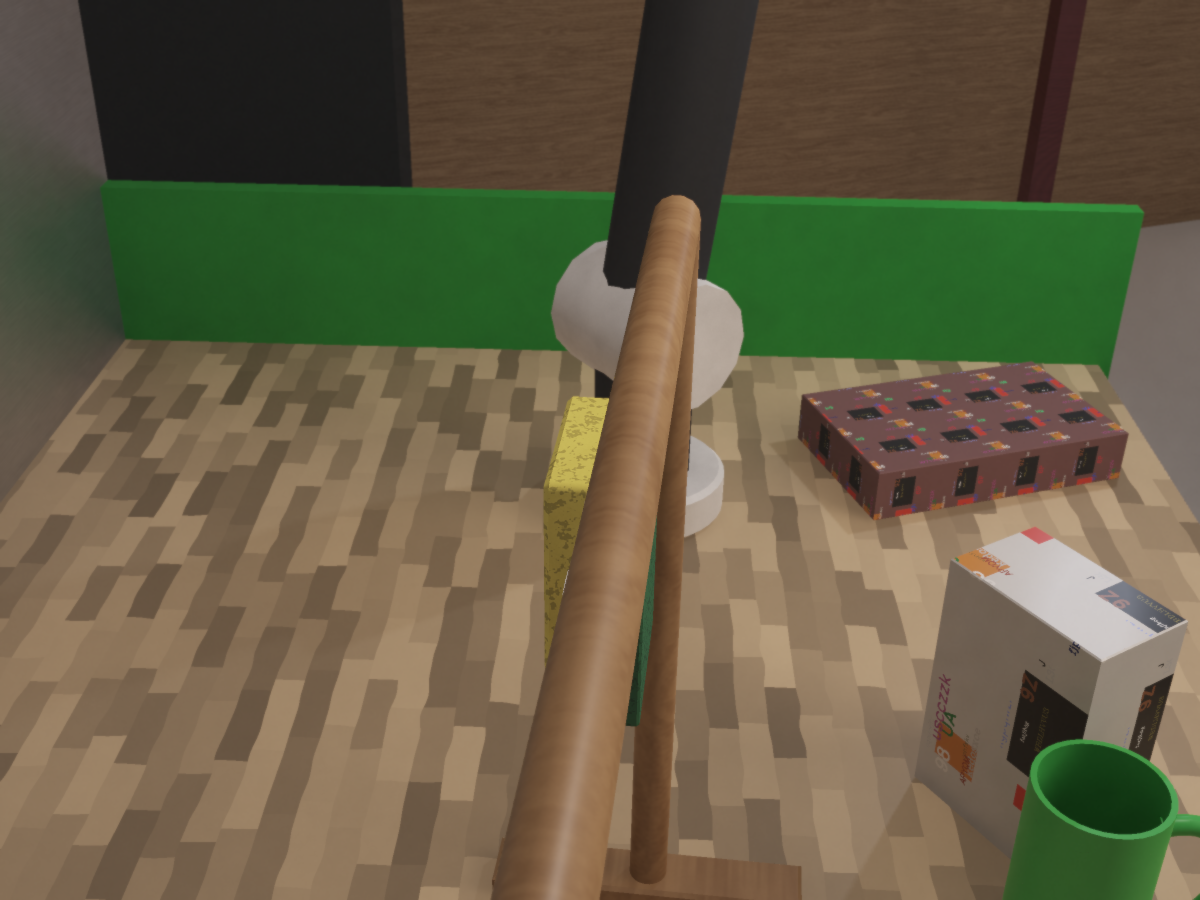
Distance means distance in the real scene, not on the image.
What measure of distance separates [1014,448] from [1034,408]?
74mm

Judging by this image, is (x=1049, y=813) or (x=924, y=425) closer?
(x=1049, y=813)

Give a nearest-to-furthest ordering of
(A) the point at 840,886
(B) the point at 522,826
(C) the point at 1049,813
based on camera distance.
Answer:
(B) the point at 522,826 → (C) the point at 1049,813 → (A) the point at 840,886

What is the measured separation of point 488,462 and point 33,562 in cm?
34.5

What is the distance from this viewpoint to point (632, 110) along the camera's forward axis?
3.034 ft

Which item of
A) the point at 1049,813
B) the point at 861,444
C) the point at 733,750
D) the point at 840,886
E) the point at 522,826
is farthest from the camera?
the point at 861,444

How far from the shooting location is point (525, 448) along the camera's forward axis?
44.93 inches

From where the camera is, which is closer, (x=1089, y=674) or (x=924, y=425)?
(x=1089, y=674)

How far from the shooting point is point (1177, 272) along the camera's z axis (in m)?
3.79

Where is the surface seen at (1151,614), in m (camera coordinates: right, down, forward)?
(0.274, 0.082, 0.695)

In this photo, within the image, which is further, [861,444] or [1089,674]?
[861,444]

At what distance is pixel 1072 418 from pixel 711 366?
1.075ft

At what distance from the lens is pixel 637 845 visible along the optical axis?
712 mm

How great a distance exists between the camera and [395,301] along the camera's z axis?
50.49 inches

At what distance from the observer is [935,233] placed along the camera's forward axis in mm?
1234

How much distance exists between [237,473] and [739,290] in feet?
1.55

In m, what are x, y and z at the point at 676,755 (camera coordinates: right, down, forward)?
(0.045, 0.180, 0.825)

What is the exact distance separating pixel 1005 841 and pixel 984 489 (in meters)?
0.37

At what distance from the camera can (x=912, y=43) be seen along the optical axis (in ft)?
11.55

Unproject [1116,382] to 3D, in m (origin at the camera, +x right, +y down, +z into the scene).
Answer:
(1.186, -0.155, 3.206)

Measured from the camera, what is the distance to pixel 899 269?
125.2 centimetres

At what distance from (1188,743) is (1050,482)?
29.3 cm

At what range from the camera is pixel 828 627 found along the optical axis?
93.6 centimetres
